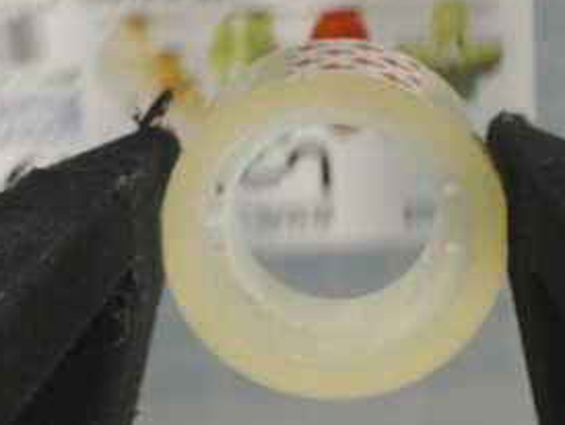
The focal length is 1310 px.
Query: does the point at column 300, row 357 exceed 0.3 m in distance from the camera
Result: no
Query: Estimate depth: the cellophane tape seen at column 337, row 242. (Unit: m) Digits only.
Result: 0.227
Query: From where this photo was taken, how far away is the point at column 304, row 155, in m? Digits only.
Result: 0.223
